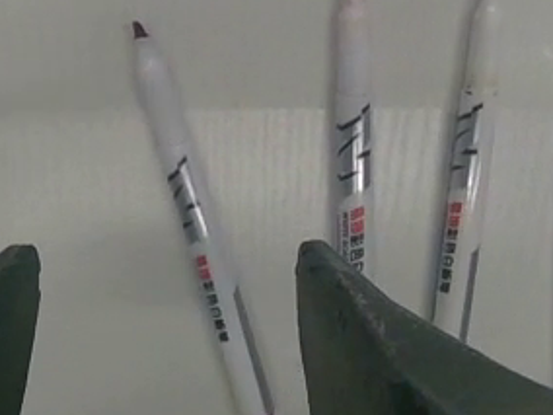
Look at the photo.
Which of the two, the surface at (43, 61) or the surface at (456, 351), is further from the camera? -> surface at (43, 61)
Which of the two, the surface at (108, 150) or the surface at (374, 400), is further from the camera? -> surface at (108, 150)
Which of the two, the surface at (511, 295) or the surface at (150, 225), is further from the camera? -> surface at (511, 295)
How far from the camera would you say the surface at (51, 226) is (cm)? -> 21.0
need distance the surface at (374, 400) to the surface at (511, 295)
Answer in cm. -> 17.1
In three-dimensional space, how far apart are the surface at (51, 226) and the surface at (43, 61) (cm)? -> 4.8
